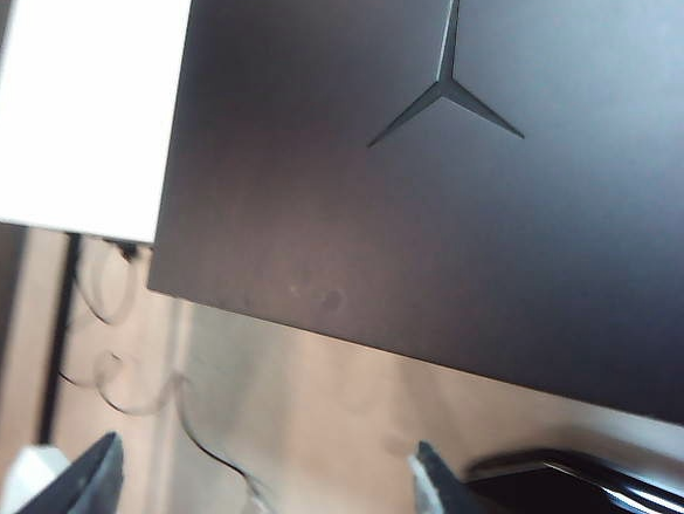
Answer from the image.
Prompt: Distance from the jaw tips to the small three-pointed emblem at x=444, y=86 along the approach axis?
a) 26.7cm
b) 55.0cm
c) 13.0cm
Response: c

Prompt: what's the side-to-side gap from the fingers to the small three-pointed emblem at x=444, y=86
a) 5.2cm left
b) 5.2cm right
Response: b

